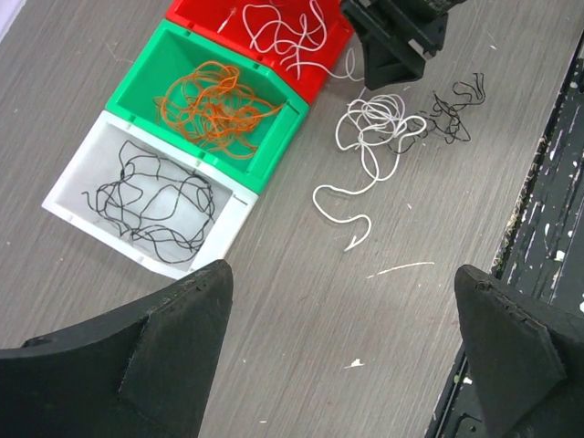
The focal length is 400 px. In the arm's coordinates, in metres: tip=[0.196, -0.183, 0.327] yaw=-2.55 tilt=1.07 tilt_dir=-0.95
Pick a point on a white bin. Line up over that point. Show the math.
White bin: at (91, 171)
Spot straight below the gripper: (360, 290)
Offset right in the picture ≈ -0.289 m
Offset up in the picture ≈ 0.126 m
Picture right, in the arm's axes = (cos(yaw), sin(yaw)) = (cos(-2.55), sin(-2.55)) = (-0.830, -0.558)
Picture up, in the arm's axes = (-sin(yaw), cos(yaw)) = (0.558, -0.830)
Move = offset right × picture right + offset up × picture up = -0.289 × (-0.830, -0.558) + 0.126 × (0.558, -0.830) = (0.310, 0.057) m
Target = tip + move = (0.196, -0.183) + (0.310, 0.057) = (0.506, -0.126) m
Length of the move = √(0.310² + 0.057²) = 0.315 m
Lined up before the move (within 0.02 m)? 0.315 ≥ 0.02, so no
